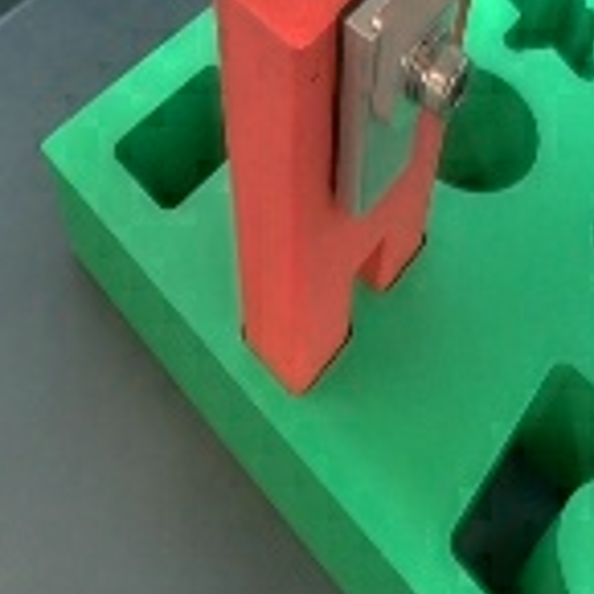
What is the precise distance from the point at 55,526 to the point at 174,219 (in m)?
0.091

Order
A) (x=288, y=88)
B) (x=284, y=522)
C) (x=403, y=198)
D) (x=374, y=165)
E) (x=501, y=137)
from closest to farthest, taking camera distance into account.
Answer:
(x=288, y=88)
(x=374, y=165)
(x=403, y=198)
(x=284, y=522)
(x=501, y=137)

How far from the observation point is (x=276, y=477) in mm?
207

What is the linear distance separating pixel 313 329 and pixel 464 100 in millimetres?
134

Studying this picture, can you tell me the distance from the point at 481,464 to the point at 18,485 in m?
0.160

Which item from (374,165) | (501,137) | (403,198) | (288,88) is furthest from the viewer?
(501,137)

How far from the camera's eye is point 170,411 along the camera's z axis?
24.4 centimetres

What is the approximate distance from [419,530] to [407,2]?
0.357ft

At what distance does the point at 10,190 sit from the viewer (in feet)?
0.951

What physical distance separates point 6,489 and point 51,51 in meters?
0.184

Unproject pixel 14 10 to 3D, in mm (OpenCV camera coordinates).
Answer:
(-158, -120, 347)

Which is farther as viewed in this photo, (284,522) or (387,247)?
(284,522)

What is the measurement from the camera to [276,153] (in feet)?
0.421

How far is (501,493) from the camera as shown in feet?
0.763

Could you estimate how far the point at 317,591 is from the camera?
21.7 cm

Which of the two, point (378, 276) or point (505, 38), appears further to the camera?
point (505, 38)

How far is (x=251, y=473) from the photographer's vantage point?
0.225 metres

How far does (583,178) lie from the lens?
233mm

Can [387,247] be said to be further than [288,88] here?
Yes

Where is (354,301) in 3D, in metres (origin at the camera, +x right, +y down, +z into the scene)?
(0.018, 0.001, 0.207)

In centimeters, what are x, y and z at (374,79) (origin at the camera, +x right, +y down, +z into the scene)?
(1.4, -2.9, 11.5)

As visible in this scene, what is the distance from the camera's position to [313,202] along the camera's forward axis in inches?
5.56

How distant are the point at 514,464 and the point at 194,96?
163mm
